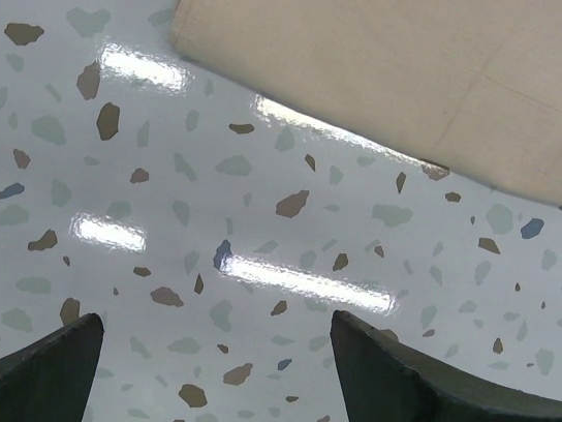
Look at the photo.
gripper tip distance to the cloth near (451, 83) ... 18.4 centimeters
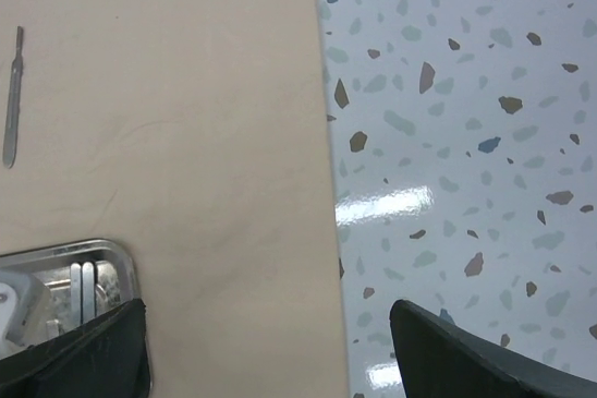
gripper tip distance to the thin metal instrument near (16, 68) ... 41.3 centimeters
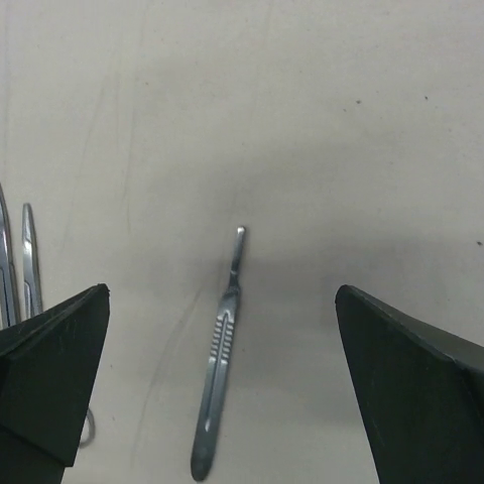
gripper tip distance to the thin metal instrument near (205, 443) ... 10.0 centimeters
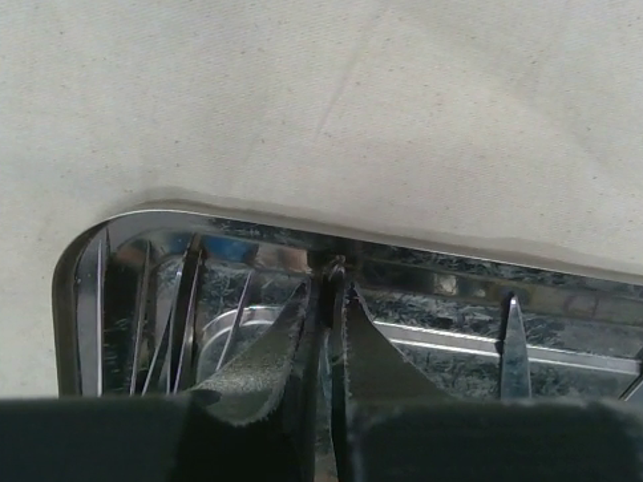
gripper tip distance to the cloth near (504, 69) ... 7.5 centimeters
